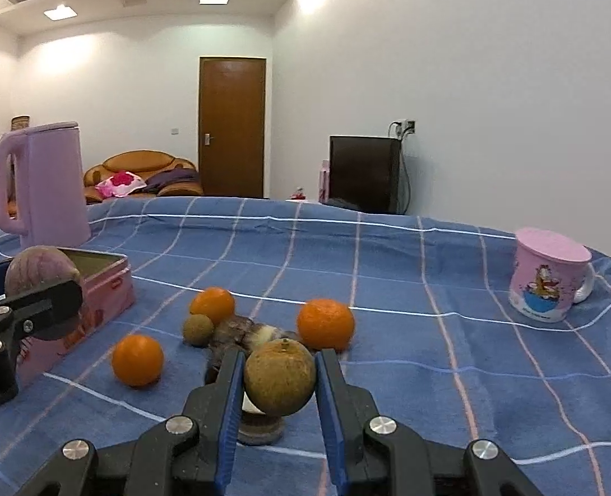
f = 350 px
[INFO] distance from camera to the tin at pixel 105,285: 272 millimetres.
[INFO] the pink cartoon mug at pixel 547,285 camera depth: 307 millimetres.
[INFO] est. distance the surface at 199,47 to the surface at 139,211: 4281 millimetres.
[INFO] measured depth of the surface at 341,76: 2366 millimetres.
